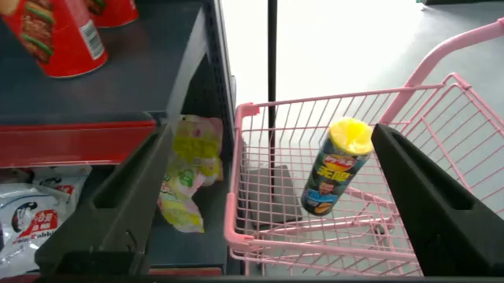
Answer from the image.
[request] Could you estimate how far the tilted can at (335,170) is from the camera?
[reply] 40.7 cm
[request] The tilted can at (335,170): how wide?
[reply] 6.7 cm
